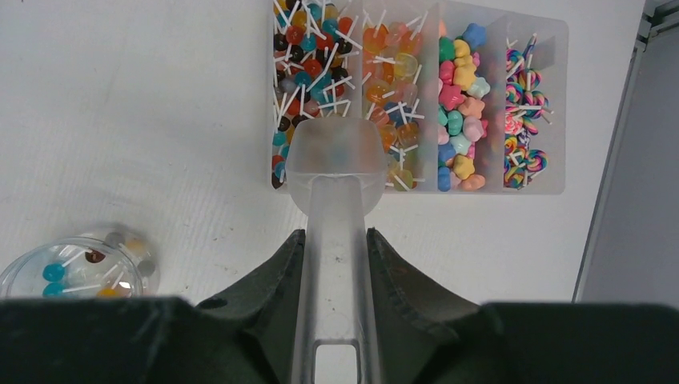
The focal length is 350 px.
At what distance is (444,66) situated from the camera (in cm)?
32.3

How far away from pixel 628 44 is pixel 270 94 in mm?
453

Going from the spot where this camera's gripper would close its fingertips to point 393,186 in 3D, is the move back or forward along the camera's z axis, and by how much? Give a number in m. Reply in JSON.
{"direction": "forward", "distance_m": 0.171}

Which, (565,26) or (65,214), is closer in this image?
(65,214)

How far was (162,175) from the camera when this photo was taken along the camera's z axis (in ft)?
0.97

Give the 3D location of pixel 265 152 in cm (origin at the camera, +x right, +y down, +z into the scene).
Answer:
(-6.9, -3.9, 31.7)

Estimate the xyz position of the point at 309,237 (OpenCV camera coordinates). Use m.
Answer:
(-0.012, 0.016, 0.134)

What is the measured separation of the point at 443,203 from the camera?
36.7cm

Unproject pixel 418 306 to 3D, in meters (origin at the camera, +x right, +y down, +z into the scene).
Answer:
(0.015, 0.022, 0.069)

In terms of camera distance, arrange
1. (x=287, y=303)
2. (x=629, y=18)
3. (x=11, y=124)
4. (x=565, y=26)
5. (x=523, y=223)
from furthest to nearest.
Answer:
(x=629, y=18)
(x=523, y=223)
(x=565, y=26)
(x=11, y=124)
(x=287, y=303)

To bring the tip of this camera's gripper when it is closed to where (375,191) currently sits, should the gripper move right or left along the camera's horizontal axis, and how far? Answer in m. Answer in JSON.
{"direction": "right", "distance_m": 0.019}

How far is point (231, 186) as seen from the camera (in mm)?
310

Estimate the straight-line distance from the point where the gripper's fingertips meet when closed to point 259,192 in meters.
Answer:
0.18

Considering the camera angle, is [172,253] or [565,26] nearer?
[172,253]

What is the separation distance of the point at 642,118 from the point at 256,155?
50.9cm

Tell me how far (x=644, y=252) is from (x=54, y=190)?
630mm

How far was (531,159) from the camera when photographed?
36.0 cm

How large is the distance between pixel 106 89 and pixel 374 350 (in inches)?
11.95

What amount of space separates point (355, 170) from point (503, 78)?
0.810ft

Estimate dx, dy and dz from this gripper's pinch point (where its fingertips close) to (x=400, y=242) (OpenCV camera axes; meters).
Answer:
(0.063, 0.031, 0.206)

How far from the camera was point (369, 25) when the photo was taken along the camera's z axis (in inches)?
12.21

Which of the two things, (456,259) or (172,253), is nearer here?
(172,253)

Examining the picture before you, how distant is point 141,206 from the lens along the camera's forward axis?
0.29 meters

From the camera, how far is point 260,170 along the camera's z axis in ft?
1.04

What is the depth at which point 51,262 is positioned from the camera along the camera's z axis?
275 mm

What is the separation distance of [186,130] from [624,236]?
539mm

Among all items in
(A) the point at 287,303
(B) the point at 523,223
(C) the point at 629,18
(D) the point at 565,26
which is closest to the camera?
(A) the point at 287,303
